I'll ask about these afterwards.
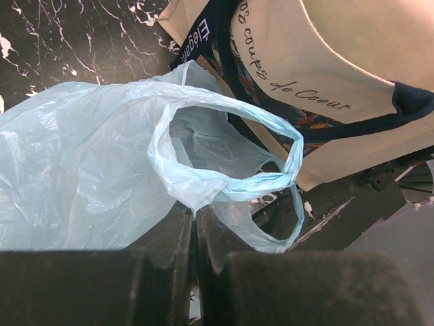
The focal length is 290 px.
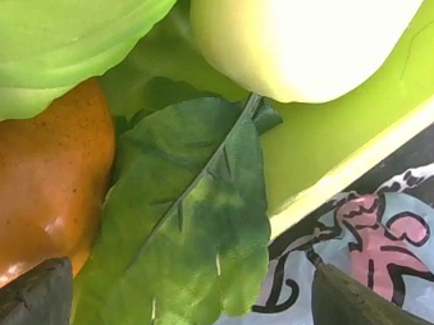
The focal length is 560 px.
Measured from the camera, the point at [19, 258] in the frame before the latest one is 3 centimetres away.
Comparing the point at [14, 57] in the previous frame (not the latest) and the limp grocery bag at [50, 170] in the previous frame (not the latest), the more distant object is the point at [14, 57] in the previous frame (not the latest).
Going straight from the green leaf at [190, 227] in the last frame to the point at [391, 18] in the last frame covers 8 centimetres.
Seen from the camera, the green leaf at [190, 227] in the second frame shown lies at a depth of 16 centimetres.
